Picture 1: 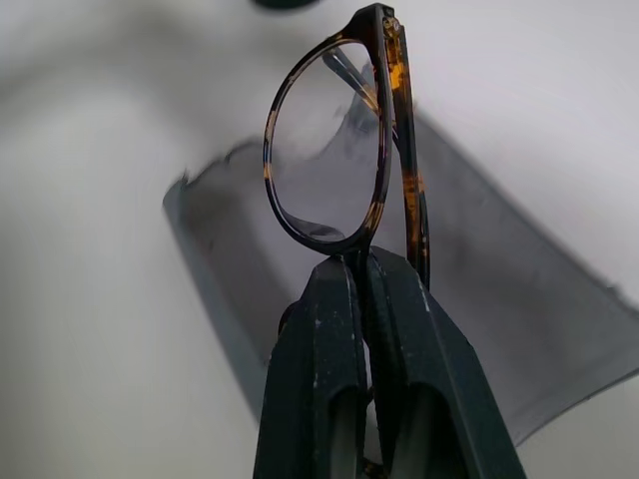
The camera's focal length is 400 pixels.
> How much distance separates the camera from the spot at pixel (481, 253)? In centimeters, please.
Around 15.7 cm
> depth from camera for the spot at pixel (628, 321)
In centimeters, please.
Around 13.3 cm
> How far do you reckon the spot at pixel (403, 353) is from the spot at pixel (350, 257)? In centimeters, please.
Around 3.5 cm
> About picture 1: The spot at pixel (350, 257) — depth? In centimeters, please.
Around 9.2 cm
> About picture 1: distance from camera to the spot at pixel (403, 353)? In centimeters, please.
Around 6.0 cm
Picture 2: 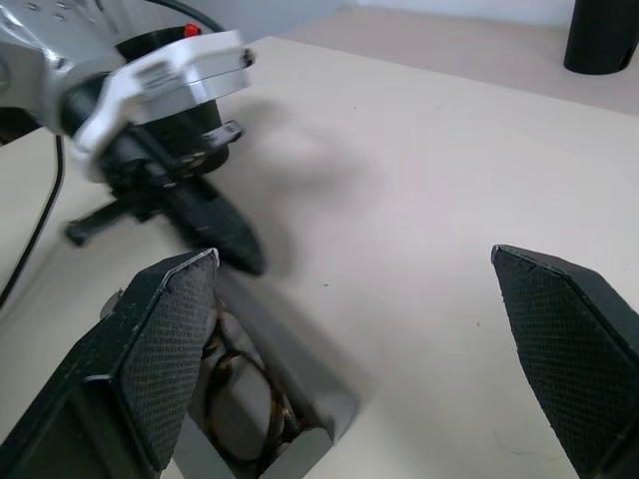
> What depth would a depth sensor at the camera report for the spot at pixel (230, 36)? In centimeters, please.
Around 19.1 cm
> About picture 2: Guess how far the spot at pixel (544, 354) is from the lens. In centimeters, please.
Around 7.7 cm
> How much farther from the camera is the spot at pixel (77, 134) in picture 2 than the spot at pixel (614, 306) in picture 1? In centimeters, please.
8.9 cm
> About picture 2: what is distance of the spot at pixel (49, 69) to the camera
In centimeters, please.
Around 22.4 cm
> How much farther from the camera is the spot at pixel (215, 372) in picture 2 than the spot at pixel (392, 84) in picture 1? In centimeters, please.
13.5 cm
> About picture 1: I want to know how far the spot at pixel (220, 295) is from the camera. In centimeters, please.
Around 16.9 cm
